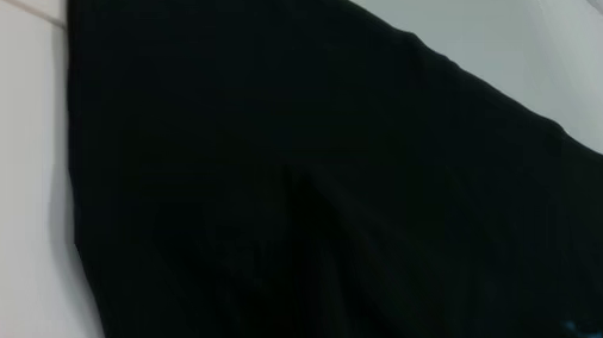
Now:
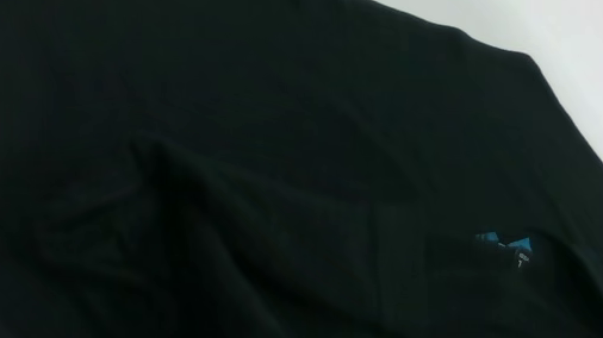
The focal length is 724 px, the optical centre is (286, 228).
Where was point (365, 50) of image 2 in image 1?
[472, 127]
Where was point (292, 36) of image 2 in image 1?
[412, 101]
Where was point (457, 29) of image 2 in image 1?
[556, 123]
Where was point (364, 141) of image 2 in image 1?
[462, 211]
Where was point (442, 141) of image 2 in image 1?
[531, 226]
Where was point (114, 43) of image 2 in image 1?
[266, 79]
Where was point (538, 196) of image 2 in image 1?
out of view
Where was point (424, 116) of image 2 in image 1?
[517, 199]
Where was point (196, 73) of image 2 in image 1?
[328, 119]
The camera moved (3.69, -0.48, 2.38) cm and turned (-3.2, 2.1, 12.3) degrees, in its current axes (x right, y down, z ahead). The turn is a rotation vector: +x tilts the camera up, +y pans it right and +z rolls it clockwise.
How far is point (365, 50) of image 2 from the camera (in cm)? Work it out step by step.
Match in image 1: (472, 127)
Lens distortion: small
Without the rotation = (472, 127) rotated by (3.2, -2.1, -12.3) degrees = (416, 52)
Shift in x = 416 - 365 = 51 px
Pixels from centre = 416 - 286 = 130 px
Depth = (focal length · move right - pixels from centre · move ahead) / shift = (724 · 3.69 - 130 · 2.38) / 51 = (2671.56 - 309.4) / 51 = 2362.16 / 51 = 46.3 cm
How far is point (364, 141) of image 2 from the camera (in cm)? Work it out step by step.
Match in image 1: (462, 211)
Lens distortion: small
Without the rotation = (462, 211) rotated by (3.2, -2.1, -12.3) degrees = (423, 137)
Shift in x = 423 - 364 = 59 px
Pixels from centre = 423 - 286 = 137 px
Depth = (focal length · move right - pixels from centre · move ahead) / shift = (724 · 3.69 - 137 · 2.38) / 59 = (2671.56 - 326.06) / 59 = 2345.5 / 59 = 39.8 cm
